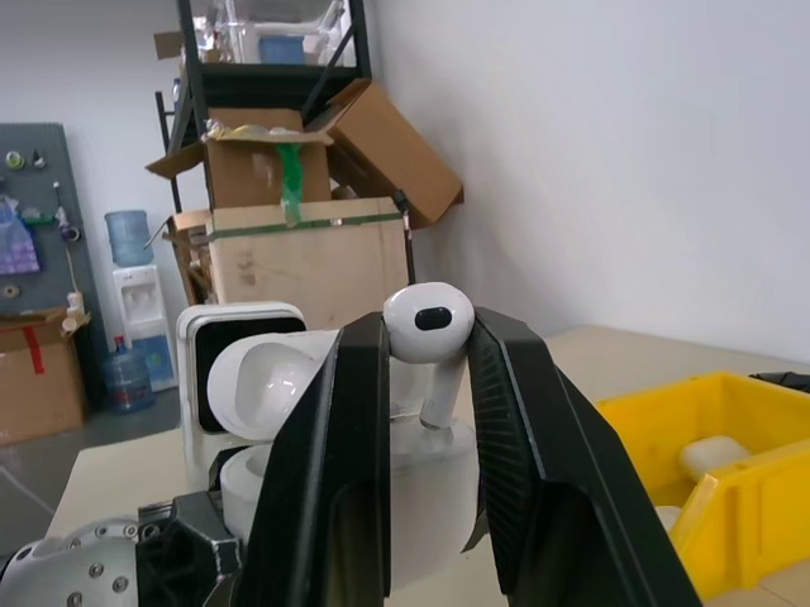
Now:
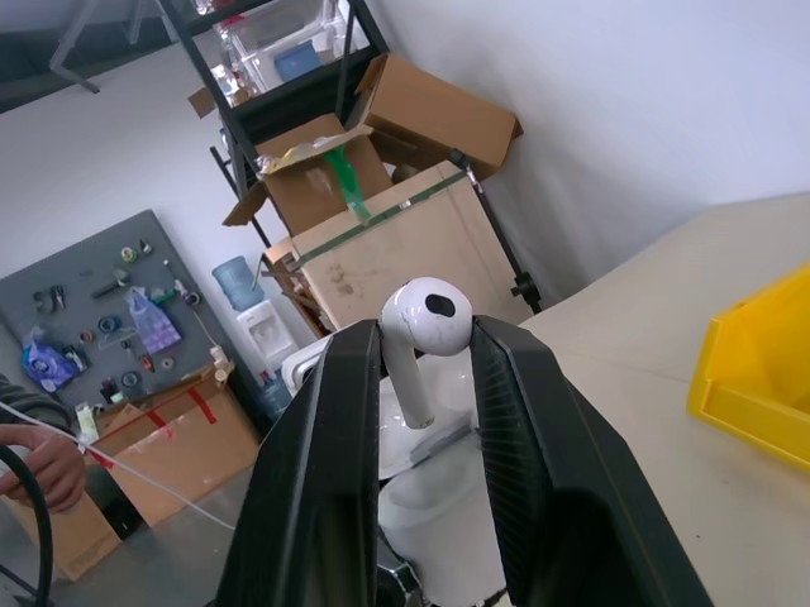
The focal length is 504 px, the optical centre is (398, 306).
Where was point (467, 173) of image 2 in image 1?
[403, 217]
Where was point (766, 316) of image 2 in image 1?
[621, 422]
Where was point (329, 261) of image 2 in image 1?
[242, 246]
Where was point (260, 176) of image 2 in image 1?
[204, 137]
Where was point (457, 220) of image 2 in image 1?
[378, 256]
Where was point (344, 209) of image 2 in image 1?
[276, 203]
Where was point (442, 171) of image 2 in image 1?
[381, 205]
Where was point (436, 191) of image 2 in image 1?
[368, 221]
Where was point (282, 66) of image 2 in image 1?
[266, 47]
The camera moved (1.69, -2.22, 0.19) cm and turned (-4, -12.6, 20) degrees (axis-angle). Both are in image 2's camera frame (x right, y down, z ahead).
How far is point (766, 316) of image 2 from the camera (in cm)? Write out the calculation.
In image 1: (621, 422)
Lens distortion: small
Without the rotation = (621, 422) rotated by (4, 12.6, -20) degrees = (791, 285)
Parallax in y = 285 - 316 = -31 px
Pixels from centre = 285 - 306 = -21 px
Depth = (focal length * move down - pixels from centre * move ahead) / parallax = (504 * (-2.22) - (-21) * 0.19) / (-31) = (-1118.88 - (-3.99)) / (-31) = -1114.89 / (-31) = 36.0 cm
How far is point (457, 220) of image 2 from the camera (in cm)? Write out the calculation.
In image 1: (378, 256)
Lens distortion: small
Without the rotation = (378, 256) rotated by (4, 12.6, -20) degrees = (465, 211)
Parallax in y = 211 - 220 = -9 px, too small to triangulate
Depth by eye ~ 113.0 cm
